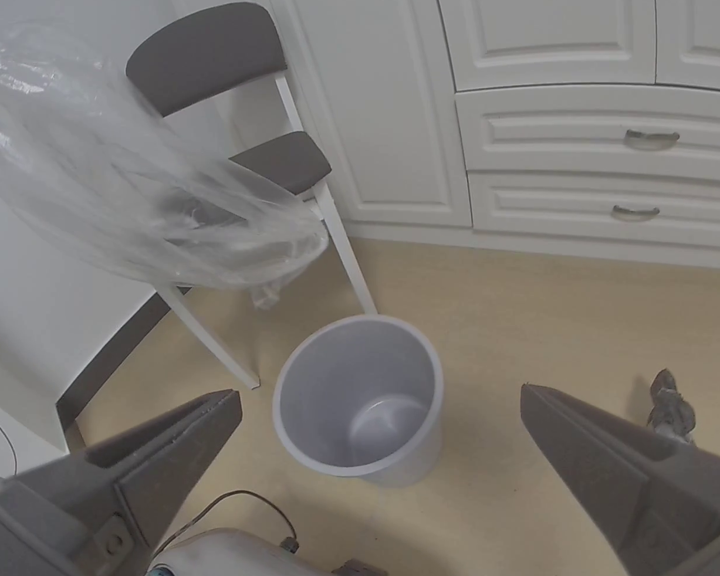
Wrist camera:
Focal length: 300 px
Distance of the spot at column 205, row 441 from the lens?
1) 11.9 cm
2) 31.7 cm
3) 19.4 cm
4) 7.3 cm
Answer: 4)
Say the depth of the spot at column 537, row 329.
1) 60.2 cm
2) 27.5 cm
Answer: 1)
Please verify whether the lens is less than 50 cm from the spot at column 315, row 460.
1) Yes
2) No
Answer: 1)
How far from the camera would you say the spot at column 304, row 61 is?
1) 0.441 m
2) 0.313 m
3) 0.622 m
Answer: 3)
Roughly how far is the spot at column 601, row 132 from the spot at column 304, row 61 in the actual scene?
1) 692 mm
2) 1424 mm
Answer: 1)
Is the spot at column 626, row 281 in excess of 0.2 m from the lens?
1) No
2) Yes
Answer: 2)
